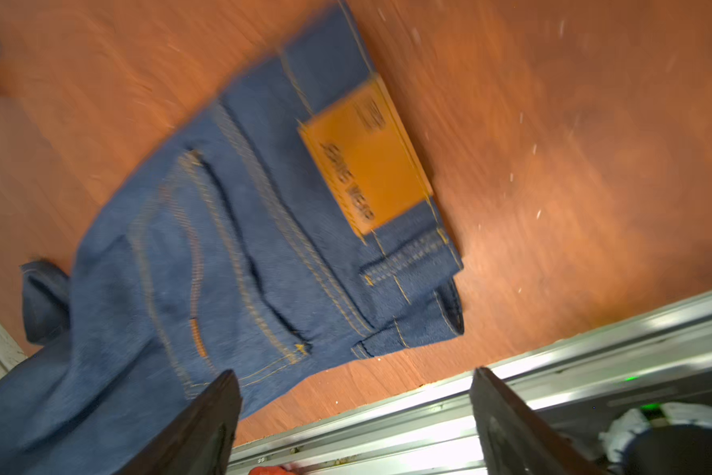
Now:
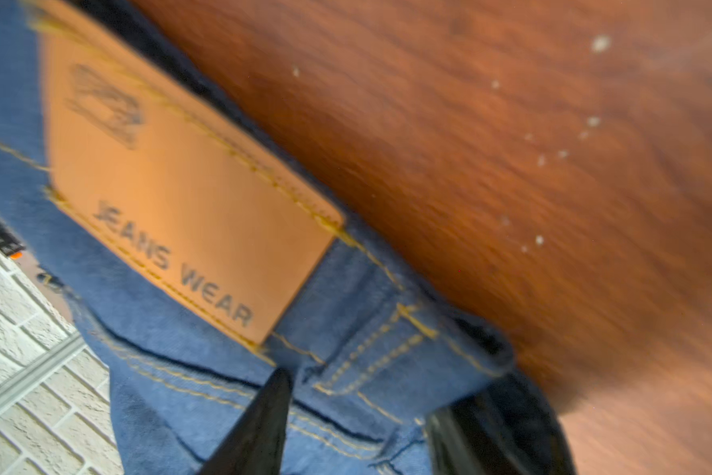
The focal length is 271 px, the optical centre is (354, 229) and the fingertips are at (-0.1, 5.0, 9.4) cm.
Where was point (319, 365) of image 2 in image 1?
[383, 256]
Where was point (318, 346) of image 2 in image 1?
[388, 245]
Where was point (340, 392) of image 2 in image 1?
[385, 275]
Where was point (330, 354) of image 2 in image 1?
[392, 250]
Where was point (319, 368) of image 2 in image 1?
[382, 258]
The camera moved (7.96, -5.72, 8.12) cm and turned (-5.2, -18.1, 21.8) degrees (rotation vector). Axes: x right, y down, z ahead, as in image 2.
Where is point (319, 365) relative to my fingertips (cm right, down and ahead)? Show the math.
In image 1: (383, 256)
Lens distortion: small
Corrected for the turn = (383, 256) rotated by (5.2, 18.1, -21.8) degrees = (478, 202)
Parallax in y = 202 − 365 = -163 px
Pixels from centre = 202 − 229 = -27 px
Depth = (focal length × move down − pixels from centre × move ahead) / parallax = (271 × (-5.72) − (-27) × 8.12) / (-163) = (-1550.12 − (-219.24)) / (-163) = -1330.88 / (-163) = 8.2 cm
Right of the camera ≈ -1.1 cm
Down from the camera ≈ 3.8 cm
From the fingertips = (right, down, depth) − fingertips = (-1.1, 3.8, 8.2) − (-0.1, 5.0, 9.4) = (-1.0, -1.2, -1.2) cm
Between the fingers? maybe
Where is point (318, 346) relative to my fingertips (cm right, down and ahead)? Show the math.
In image 1: (388, 245)
Lens distortion: small
Corrected for the turn = (388, 245) rotated by (5.2, 18.1, -21.8) degrees = (479, 189)
Parallax in x = 479 − 318 = 161 px
Pixels from centre = 479 − 354 = 125 px
Depth = (focal length × move right − pixels from centre × move ahead) / parallax = (271 × 7.96 − 125 × 8.12) / 161 = (2157.16 − 1015) / 161 = 1142.16 / 161 = 7.1 cm
Right of the camera ≈ -0.9 cm
Down from the camera ≈ 2.9 cm
From the fingertips = (right, down, depth) − fingertips = (-0.9, 2.9, 7.1) − (-0.1, 5.0, 9.4) = (-0.8, -2.1, -2.3) cm
Between the fingers? no
